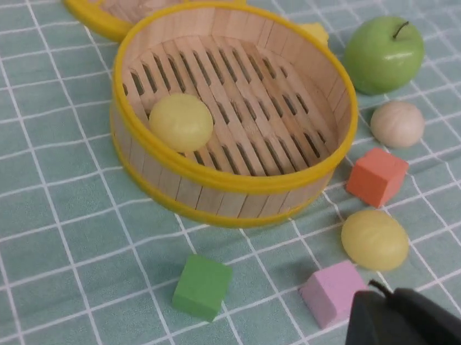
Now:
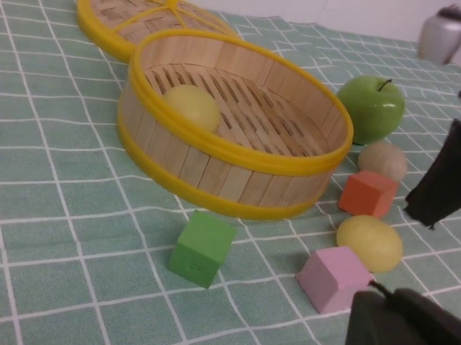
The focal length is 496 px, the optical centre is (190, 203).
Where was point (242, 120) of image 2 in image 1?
[241, 107]
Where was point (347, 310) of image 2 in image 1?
[346, 321]
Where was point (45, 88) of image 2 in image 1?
[35, 103]
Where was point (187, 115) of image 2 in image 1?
[177, 139]
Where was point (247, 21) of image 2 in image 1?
out of view
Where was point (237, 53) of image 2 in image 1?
[234, 20]
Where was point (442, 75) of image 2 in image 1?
out of view
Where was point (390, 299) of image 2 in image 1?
on the gripper
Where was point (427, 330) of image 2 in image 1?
on the gripper
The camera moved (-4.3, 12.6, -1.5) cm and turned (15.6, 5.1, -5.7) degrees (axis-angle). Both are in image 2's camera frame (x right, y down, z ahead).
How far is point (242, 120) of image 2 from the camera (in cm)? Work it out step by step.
In image 1: (241, 107)
Lens distortion: small
Corrected for the turn = (241, 107) rotated by (-15.6, -5.1, 5.7) degrees = (198, 247)
Parallax in y = 247 - 120 = 127 px
Pixels from centre = 247 - 203 = 44 px
Depth = (focal length * move down - pixels from centre * move ahead) / parallax = (496 * 12.6 - 44 * (-1.5)) / 127 = (6249.6 - (-66)) / 127 = 6315.6 / 127 = 49.7 cm
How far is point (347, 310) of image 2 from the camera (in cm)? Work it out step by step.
In image 1: (346, 321)
Lens distortion: small
Corrected for the turn = (346, 321) rotated by (-15.6, -5.1, 5.7) degrees = (293, 487)
Parallax in y = 487 - 310 = 177 px
Pixels from centre = 487 - 203 = 284 px
Depth = (focal length * move down - pixels from centre * move ahead) / parallax = (496 * 12.6 - 284 * (-1.5)) / 177 = (6249.6 - (-426)) / 177 = 6675.6 / 177 = 37.7 cm
